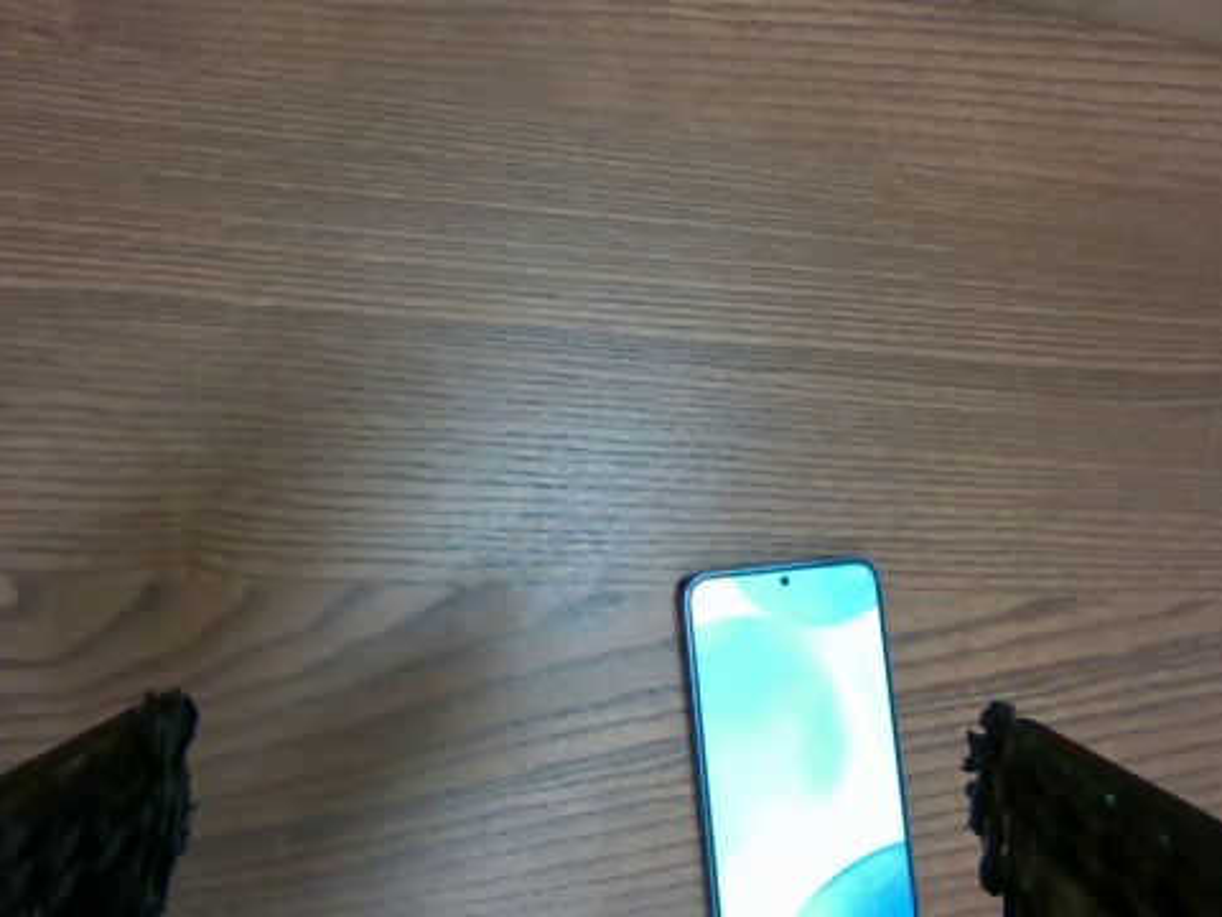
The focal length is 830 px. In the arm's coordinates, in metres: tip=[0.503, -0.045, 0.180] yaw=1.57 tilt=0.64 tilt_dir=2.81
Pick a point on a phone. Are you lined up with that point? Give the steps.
Phone: pixel (800, 767)
Going straight down, the gripper lands at: (451, 640)
Gap right in the picture ≈ 0.120 m
Gap up in the picture ≈ -0.043 m
Picture right, in the arm's axes = (cos(yaw), sin(yaw)) = (cos(1.57), sin(1.57)) = (0.001, 1.000)
Picture up, in the arm's axes = (-sin(yaw), cos(yaw)) = (-1.000, 0.001)
Move = gap right * picture right + gap up * picture up = 0.120 * (0.001, 1.000) + (-0.043) * (-1.000, 0.001) = (0.043, 0.120) m
Goal = tip + move = (0.503, -0.045) + (0.043, 0.120) = (0.546, 0.075) m
Length of the move = sqrt(0.043^2 + 0.120^2) = 0.127 m
Lined up (within 0.02 m)? 0.127 >= 0.02, so no
